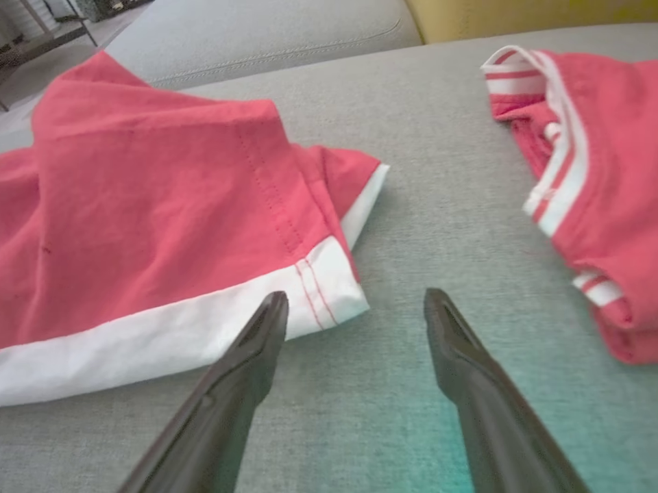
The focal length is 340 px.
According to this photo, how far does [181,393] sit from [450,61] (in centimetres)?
29.4

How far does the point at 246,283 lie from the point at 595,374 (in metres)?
0.129

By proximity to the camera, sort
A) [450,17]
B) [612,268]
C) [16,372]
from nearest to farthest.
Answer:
[612,268], [16,372], [450,17]

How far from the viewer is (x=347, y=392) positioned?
0.393ft

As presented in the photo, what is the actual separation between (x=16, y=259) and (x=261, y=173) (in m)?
0.100

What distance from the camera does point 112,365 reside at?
12.3cm

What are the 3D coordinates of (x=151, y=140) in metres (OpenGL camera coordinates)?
(-0.069, 0.041, -0.139)

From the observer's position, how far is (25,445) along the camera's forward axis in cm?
13.3

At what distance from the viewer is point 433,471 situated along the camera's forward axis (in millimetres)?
100

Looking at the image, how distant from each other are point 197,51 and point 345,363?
21.26 inches

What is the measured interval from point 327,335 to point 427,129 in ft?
0.468

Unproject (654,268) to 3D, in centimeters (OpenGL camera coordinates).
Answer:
(10.7, -0.7, -10.2)

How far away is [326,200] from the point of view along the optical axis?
0.138 metres

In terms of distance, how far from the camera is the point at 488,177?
0.564 feet

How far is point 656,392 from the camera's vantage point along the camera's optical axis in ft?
0.324

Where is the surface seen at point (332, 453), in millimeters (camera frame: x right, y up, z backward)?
(1, -70, -109)

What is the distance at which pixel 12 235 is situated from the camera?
0.473ft

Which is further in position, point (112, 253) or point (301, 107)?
point (301, 107)

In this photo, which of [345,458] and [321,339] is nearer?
[345,458]

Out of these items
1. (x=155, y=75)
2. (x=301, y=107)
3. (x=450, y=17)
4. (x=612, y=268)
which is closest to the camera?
(x=612, y=268)

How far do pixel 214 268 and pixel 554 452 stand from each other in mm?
119

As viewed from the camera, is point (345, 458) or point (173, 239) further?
point (173, 239)

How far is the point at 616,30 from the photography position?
0.296 meters
